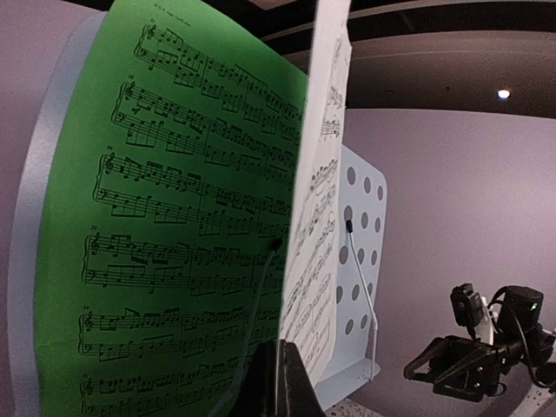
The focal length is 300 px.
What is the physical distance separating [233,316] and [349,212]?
159mm

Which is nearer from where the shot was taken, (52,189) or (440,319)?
(52,189)

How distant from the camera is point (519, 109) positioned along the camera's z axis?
222.9 centimetres

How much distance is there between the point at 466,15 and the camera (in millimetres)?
1571

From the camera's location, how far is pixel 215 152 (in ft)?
0.586

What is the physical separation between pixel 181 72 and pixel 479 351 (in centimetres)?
40.1

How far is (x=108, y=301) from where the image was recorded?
0.424ft

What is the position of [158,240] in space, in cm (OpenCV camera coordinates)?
(-6.4, 1.9, 15.2)

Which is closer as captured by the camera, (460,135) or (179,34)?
(179,34)

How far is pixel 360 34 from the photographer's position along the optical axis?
2.227m

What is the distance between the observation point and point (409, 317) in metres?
0.758

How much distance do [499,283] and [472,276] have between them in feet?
0.270

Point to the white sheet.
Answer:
[317, 191]

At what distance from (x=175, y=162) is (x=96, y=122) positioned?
5.0 centimetres

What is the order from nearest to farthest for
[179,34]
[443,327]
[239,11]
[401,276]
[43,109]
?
[43,109]
[179,34]
[443,327]
[401,276]
[239,11]

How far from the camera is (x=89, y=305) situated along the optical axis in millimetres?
122

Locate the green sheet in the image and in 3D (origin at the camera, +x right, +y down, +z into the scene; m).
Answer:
(173, 243), at (-0.057, 0.022, 0.159)

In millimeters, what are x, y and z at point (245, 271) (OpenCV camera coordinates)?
(-21, 46, 201)

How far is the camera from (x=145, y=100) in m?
0.141
